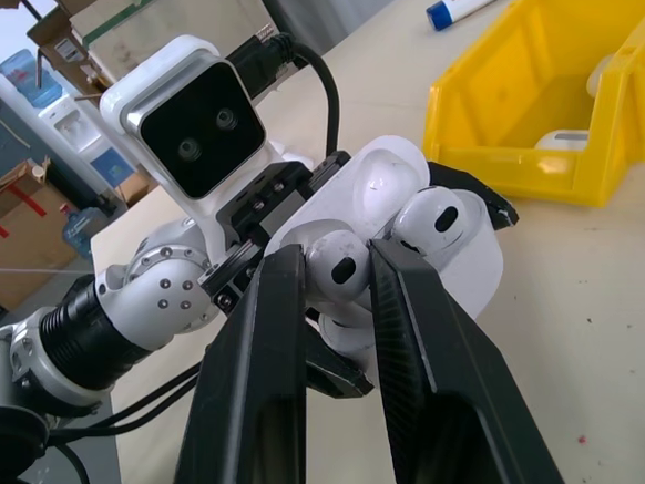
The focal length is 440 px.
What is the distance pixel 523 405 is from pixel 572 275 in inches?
8.08

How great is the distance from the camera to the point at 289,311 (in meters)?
0.069

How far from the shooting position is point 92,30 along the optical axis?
897 mm

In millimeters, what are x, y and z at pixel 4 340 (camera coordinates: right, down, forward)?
(-188, 59, 254)

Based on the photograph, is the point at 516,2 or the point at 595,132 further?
the point at 516,2

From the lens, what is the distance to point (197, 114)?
6.13 inches

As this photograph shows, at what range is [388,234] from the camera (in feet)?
0.394

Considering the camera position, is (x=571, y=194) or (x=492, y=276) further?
(x=571, y=194)

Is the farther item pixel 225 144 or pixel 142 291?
pixel 142 291

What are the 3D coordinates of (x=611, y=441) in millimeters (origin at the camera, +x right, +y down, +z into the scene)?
(115, 79, 177)

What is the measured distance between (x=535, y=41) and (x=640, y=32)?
121mm

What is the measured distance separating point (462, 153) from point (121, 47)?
0.906 m

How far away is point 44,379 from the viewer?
235mm

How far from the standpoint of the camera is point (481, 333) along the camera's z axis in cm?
6.8

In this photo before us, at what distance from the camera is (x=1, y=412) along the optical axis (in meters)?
0.225

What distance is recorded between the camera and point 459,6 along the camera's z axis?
57.8 centimetres

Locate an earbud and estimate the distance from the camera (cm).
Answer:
[338,263], 10.4 cm

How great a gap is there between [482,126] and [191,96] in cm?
24.3
